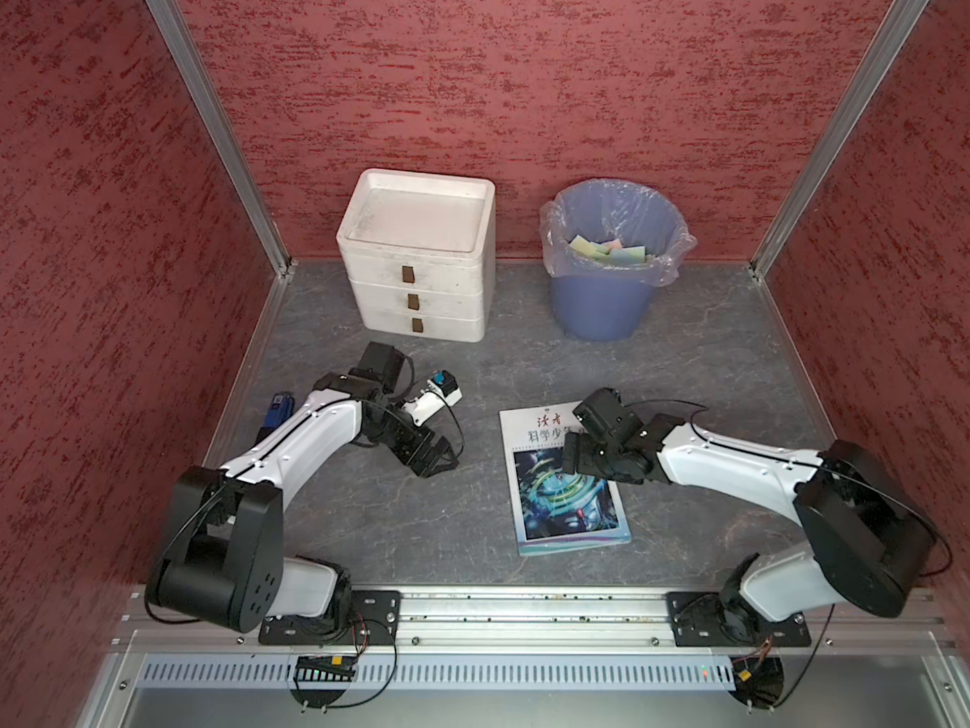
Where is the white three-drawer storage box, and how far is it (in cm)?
(418, 248), 91.6 cm
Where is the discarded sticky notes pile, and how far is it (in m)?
(610, 250), 1.066 m
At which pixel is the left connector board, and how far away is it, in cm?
(307, 668), 73.5 cm
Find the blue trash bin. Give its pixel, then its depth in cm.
(601, 302), 98.3 cm
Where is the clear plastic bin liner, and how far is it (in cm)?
(600, 227), 106.3 cm
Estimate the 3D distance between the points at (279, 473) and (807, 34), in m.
1.037
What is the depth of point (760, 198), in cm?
112.8
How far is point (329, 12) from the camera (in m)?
0.830
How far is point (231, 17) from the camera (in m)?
0.841
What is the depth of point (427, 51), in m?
0.874
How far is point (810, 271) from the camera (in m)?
1.088
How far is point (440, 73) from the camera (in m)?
0.905
